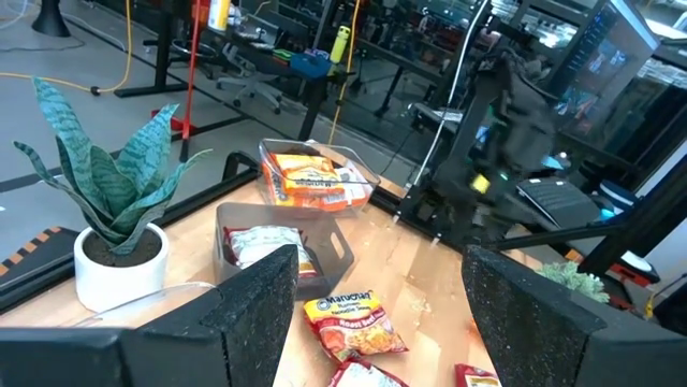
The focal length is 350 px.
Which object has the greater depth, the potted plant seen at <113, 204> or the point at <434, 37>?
It's the point at <434, 37>.
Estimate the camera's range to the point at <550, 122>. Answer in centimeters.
That's 53.3 cm.
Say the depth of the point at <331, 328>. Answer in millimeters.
The point at <331, 328> sits about 478 mm away.
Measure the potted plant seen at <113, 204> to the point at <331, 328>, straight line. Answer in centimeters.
My estimate is 30.7 cm.
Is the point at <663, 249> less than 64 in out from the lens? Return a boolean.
false
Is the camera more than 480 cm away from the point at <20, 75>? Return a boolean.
false
